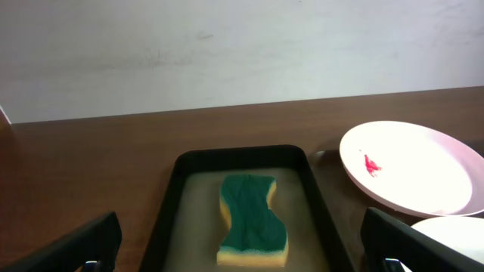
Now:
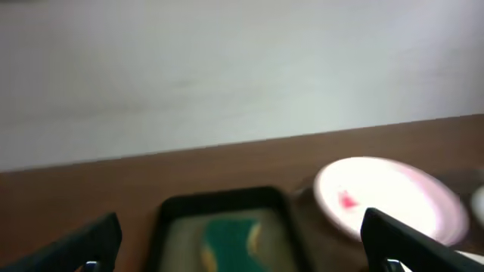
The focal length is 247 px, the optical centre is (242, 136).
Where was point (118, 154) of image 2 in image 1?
[134, 111]
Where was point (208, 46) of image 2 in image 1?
out of view
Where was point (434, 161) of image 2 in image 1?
[468, 129]
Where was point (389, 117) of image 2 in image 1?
[420, 82]
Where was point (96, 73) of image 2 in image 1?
[109, 23]
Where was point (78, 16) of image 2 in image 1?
out of view
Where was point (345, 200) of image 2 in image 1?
[368, 164]
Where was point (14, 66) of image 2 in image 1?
[26, 13]
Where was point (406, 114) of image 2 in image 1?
[440, 79]
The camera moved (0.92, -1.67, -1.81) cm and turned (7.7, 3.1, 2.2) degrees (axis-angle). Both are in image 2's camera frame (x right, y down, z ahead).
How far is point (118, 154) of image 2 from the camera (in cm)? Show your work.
Same point in image 1: (134, 111)
Lens distortion: small
Corrected for the turn = (134, 111) rotated by (-7.7, -3.1, -2.2) degrees = (118, 149)
Disparity in y = 149 - 154 = -5 px, too small to triangulate
Estimated depth ~ 63.1 cm
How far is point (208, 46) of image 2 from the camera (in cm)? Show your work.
Same point in image 1: out of view, so can't triangulate
Estimated depth ~ 55.8 cm
